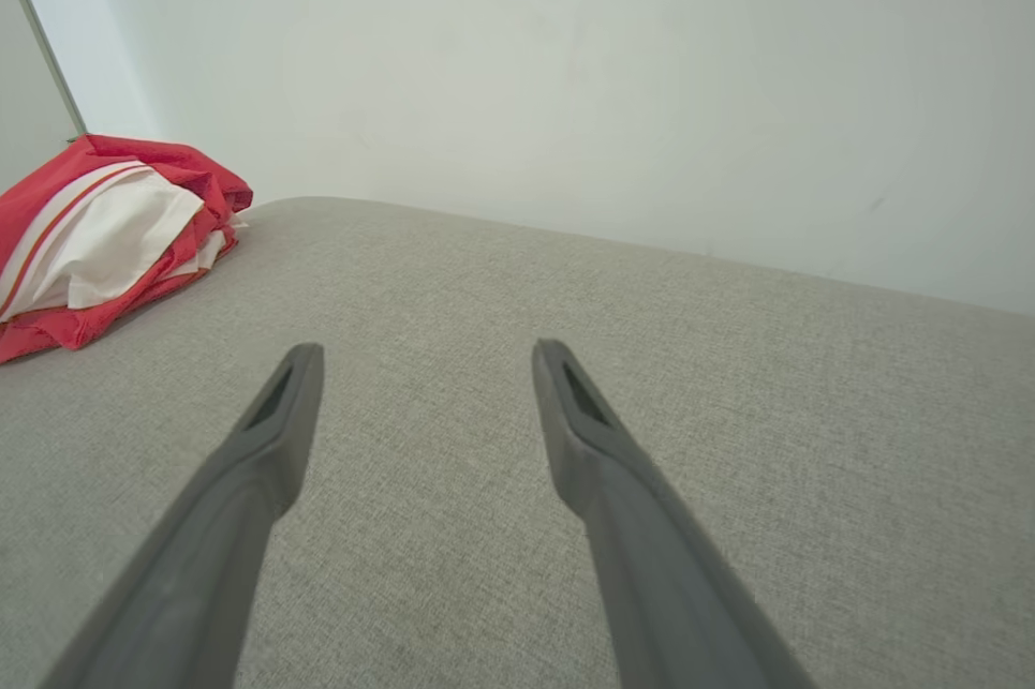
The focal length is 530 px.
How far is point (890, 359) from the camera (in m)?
0.243
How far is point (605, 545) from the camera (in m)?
0.074
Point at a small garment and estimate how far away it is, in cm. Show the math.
Position in the image: (109, 229)
Endpoints: (6, 193), (92, 339)
Span in pixels = sqrt((92 - 6)^2 + (339 - 193)^2) = 169 px
Actual span: about 12.1 cm
Depth = focal length * actual span / span in pixels = 530 * 12.1 / 169 = 37.9 cm
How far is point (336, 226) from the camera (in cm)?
48.5
